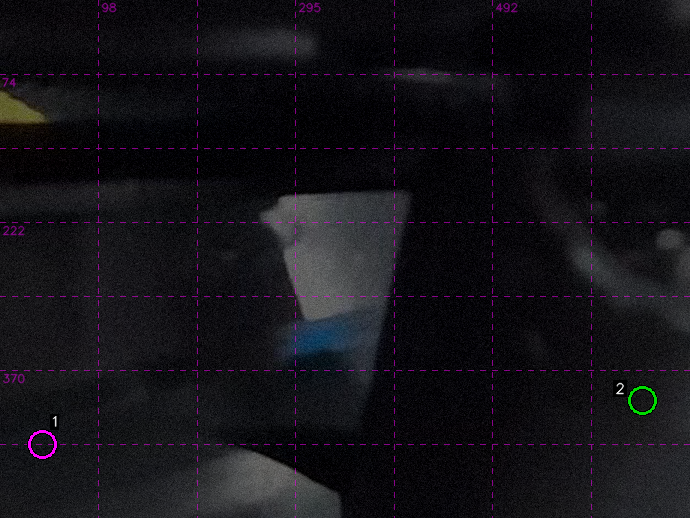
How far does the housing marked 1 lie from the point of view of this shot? I'd estimate 11.2cm.
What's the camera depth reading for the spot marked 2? 5.0cm, roughly.
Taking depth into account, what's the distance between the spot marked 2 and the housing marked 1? approx 10.0cm
